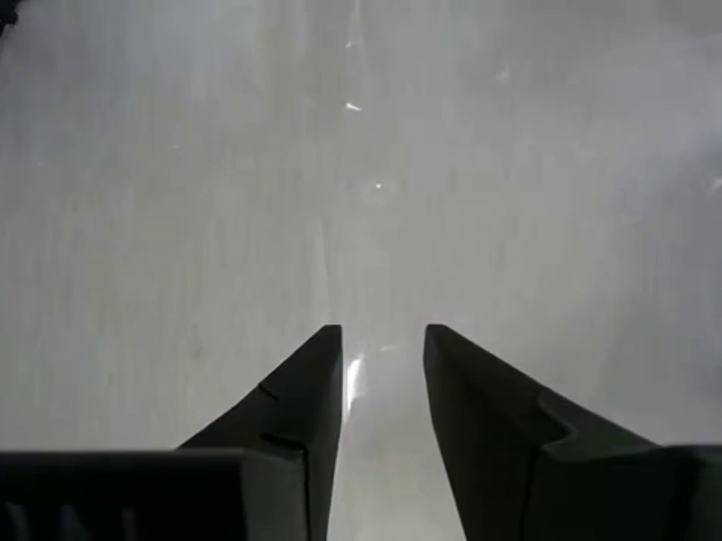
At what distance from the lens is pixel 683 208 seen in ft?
0.821

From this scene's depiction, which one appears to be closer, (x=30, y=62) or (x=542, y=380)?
(x=542, y=380)

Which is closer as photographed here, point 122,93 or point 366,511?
point 366,511

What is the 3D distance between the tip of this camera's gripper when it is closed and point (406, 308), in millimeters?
152

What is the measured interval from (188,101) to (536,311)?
0.825ft

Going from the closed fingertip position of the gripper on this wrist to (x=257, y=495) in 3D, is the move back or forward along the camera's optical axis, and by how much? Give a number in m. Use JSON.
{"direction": "back", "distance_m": 0.071}

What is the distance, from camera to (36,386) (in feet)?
0.933

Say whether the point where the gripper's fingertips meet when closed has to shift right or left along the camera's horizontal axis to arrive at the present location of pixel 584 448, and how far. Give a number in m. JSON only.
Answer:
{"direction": "right", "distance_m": 0.019}

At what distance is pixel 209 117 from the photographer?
31.2 centimetres

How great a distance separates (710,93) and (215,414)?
0.316 meters

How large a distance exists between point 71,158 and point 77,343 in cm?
12.8

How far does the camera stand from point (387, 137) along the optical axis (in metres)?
0.287

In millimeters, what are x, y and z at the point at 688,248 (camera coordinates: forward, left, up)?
(245, -162, 11)

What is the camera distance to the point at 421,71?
0.294 m

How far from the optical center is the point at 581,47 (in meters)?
0.281

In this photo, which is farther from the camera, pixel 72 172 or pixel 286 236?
pixel 72 172

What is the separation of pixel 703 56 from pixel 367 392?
257 millimetres

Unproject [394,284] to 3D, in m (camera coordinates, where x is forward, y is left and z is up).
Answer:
(0.265, -0.018, -0.008)

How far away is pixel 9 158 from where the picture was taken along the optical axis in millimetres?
333

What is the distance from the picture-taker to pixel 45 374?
0.937ft

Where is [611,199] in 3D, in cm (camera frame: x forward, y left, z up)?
(25.7, -13.1, 3.7)

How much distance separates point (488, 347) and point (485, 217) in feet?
0.230

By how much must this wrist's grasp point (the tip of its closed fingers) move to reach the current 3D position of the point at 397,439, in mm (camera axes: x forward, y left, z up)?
(136, -11, -66)

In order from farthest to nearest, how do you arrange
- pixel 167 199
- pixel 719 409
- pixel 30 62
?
pixel 30 62 > pixel 167 199 > pixel 719 409

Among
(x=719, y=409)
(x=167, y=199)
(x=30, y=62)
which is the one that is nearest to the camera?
(x=719, y=409)

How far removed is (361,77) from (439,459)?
0.223 m

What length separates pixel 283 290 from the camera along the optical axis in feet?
0.900
